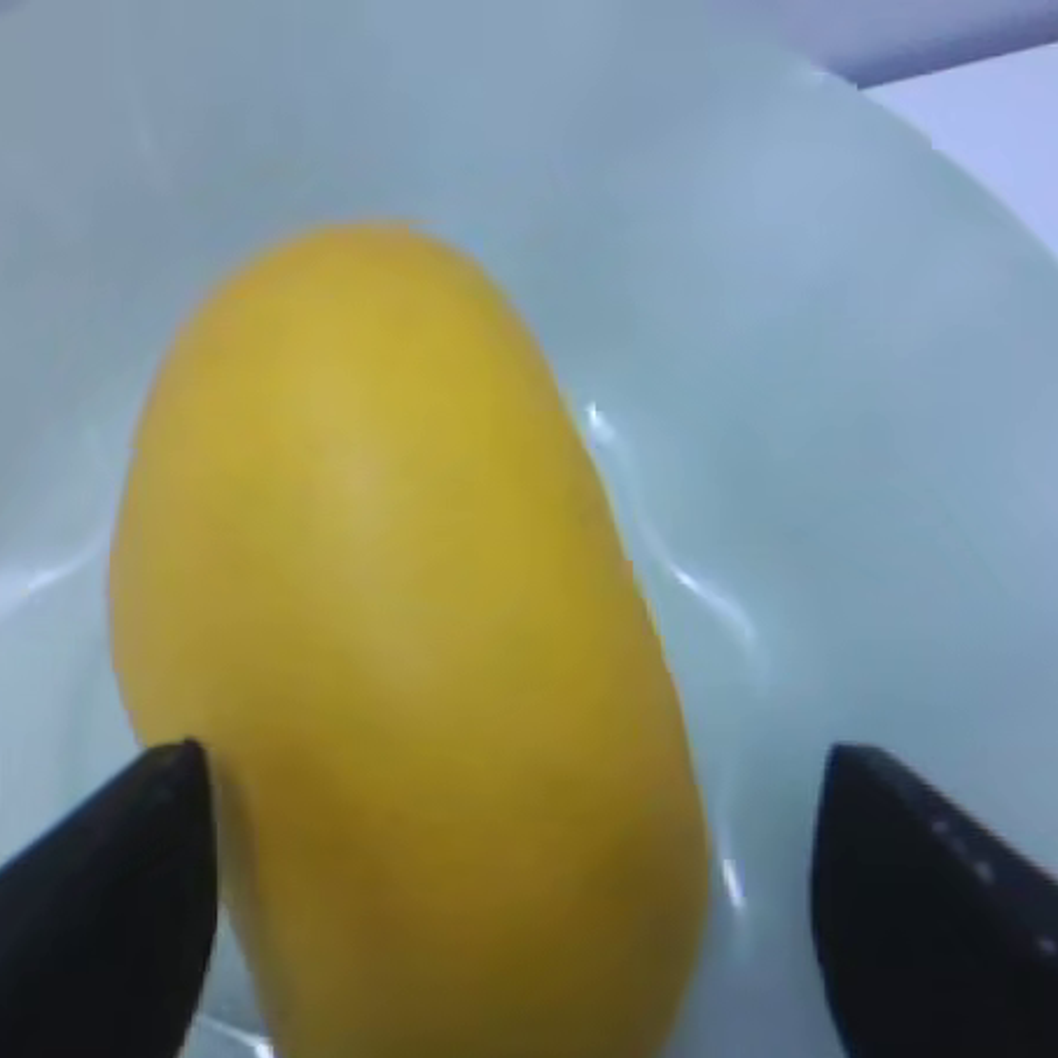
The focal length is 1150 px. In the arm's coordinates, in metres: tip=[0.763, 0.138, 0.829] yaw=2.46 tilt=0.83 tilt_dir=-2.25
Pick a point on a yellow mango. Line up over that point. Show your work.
Yellow mango: at (405, 655)
Going straight down, the gripper lands at: (505, 822)
Offset right in the image ≈ -0.010 m
Offset up in the image ≈ 0.012 m
Image right, in the arm's axes = (cos(yaw), sin(yaw)) = (cos(2.46), sin(2.46)) = (-0.777, 0.630)
Image up, in the arm's axes = (-sin(yaw), cos(yaw)) = (-0.630, -0.777)
Move = offset right · image right + offset up · image up = -0.010 · (-0.777, 0.630) + 0.012 · (-0.630, -0.777) = (0.000, -0.016) m
Target = tip + move = (0.763, 0.138) + (0.000, -0.016) = (0.763, 0.122) m
Distance to move = √(0.000² + (-0.016)²) = 0.016 m
Lined up before the move (within 0.02 m)? 0.016 < 0.02, so yes
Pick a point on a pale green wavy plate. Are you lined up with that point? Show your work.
Pale green wavy plate: at (902, 421)
Going straight down, the gripper lands at: (505, 822)
Offset right in the image ≈ 0.053 m
Offset up in the image ≈ 0.056 m
Image right, in the arm's axes = (cos(yaw), sin(yaw)) = (cos(2.46), sin(2.46)) = (-0.777, 0.630)
Image up, in the arm's axes = (-sin(yaw), cos(yaw)) = (-0.630, -0.777)
Move = offset right · image right + offset up · image up = 0.053 · (-0.777, 0.630) + 0.056 · (-0.630, -0.777) = (-0.076, -0.010) m
Target = tip + move = (0.763, 0.138) + (-0.076, -0.010) = (0.687, 0.128) m
Distance to move = √((-0.076)² + (-0.010)²) = 0.077 m
Lined up (within 0.02 m)? 0.077 ≥ 0.02, so no
